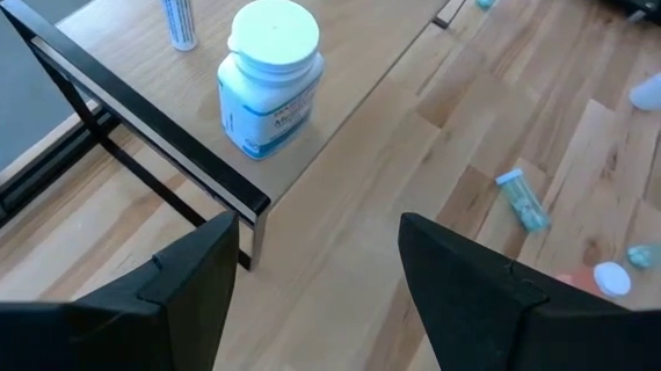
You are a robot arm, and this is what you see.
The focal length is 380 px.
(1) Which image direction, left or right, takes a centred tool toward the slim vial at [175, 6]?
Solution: left
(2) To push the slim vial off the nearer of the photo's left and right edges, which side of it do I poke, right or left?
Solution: right
